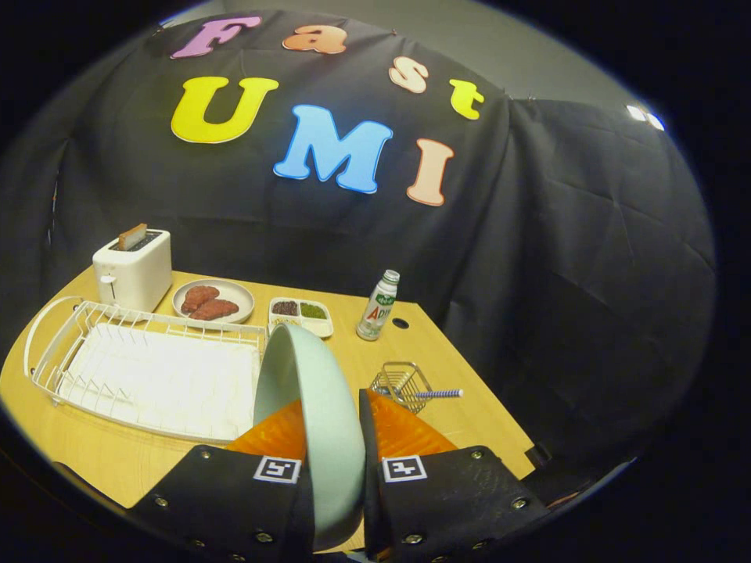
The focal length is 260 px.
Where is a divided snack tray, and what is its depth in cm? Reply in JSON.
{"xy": [317, 325], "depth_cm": 58.9}
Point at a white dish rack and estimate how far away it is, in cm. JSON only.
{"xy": [153, 370], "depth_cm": 32.2}
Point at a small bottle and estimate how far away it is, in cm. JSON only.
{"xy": [382, 295], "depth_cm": 54.9}
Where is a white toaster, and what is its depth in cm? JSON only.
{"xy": [132, 270], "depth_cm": 35.5}
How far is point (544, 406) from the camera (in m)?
0.585
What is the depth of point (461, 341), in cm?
99.7
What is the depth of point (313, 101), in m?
0.595
